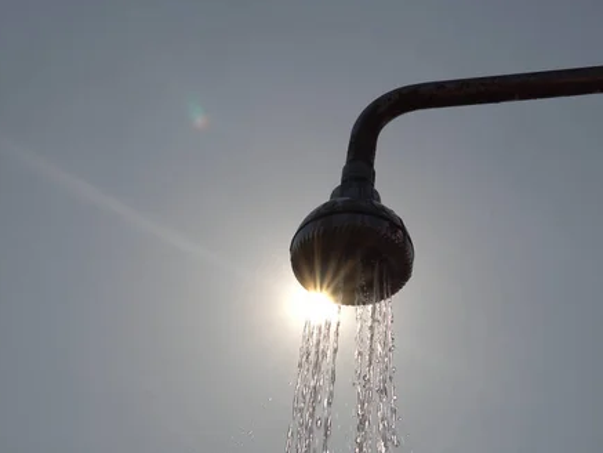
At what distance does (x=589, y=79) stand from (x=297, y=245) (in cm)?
134

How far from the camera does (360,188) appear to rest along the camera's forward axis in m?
3.52

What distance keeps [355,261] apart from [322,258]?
14 cm

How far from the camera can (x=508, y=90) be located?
3.18m

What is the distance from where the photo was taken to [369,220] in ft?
10.9

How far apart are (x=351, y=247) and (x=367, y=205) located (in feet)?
0.67

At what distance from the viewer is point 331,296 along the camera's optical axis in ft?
11.9

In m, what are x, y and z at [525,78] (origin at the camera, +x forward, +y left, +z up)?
(3.16, -0.88, 0.58)

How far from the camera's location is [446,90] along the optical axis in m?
3.26

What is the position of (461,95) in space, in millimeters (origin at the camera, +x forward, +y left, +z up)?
(3245, -646, 526)

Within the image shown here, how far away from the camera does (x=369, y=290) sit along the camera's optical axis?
3.58m

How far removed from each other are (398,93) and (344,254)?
0.72 m

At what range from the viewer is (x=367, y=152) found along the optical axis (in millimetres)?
3605

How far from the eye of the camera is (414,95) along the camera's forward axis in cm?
333

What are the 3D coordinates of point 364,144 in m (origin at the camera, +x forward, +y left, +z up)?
(3.57, -0.28, 0.37)

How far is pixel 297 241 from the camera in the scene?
3.48 metres

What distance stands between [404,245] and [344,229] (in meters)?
0.30

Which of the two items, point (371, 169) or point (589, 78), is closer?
point (589, 78)

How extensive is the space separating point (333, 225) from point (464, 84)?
2.55 ft
